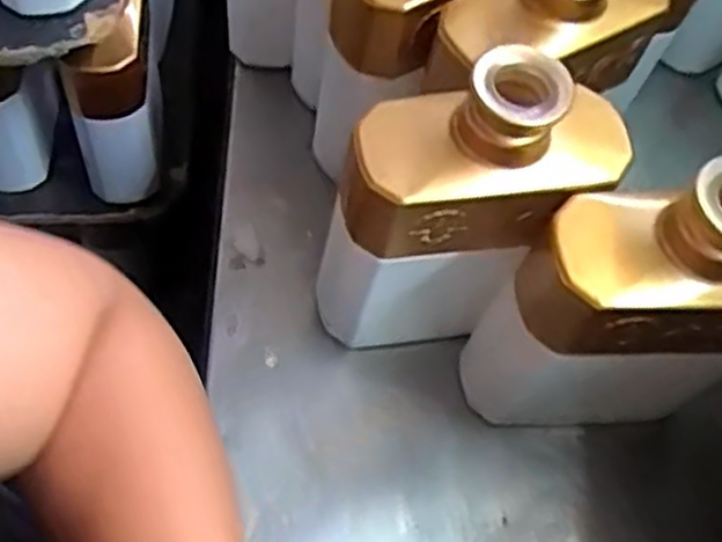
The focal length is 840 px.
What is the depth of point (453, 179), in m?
0.360
